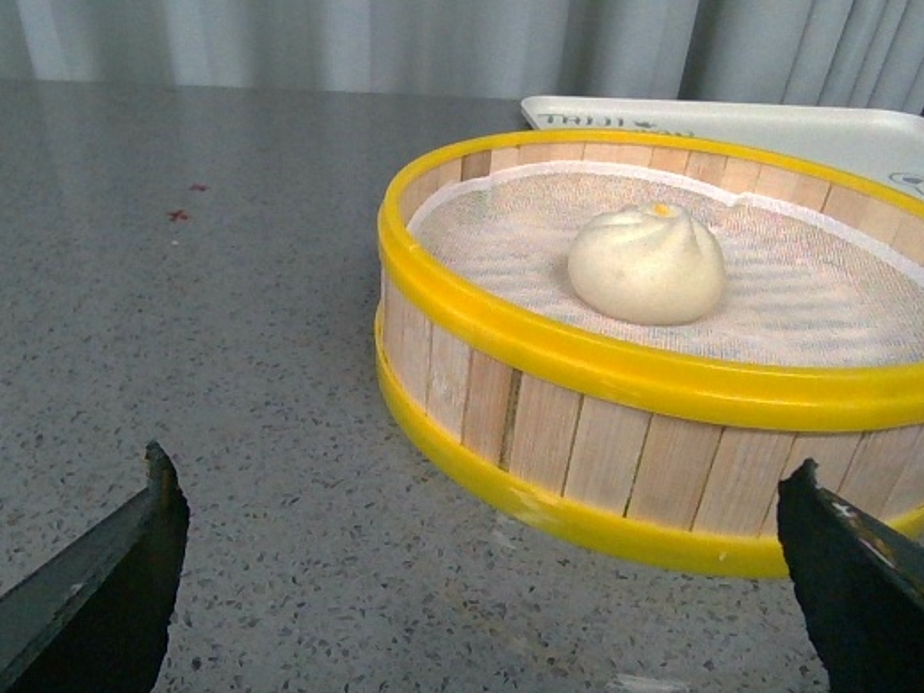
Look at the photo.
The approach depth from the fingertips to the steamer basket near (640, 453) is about 70 mm.
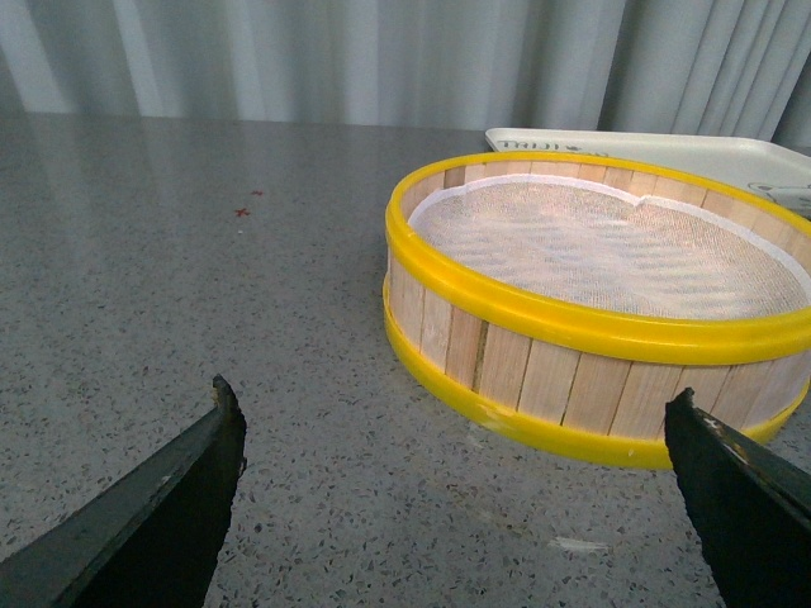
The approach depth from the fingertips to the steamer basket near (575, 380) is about 70 mm.
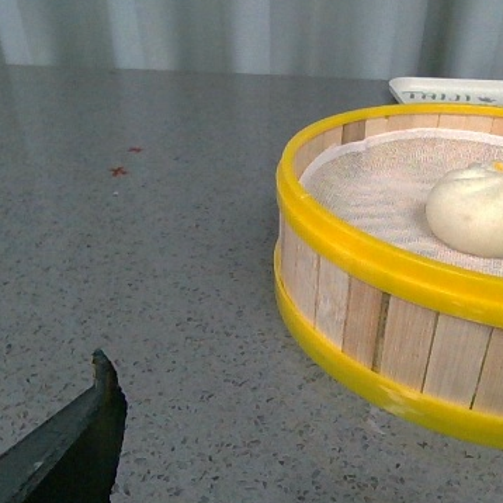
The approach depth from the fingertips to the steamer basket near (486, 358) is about 69 mm.
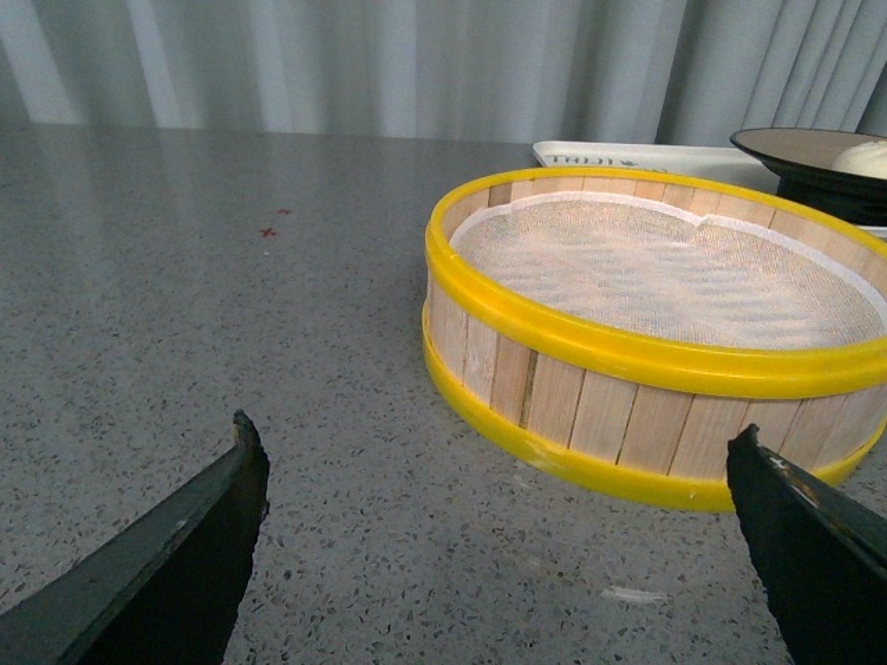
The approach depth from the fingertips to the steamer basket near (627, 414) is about 72 mm.
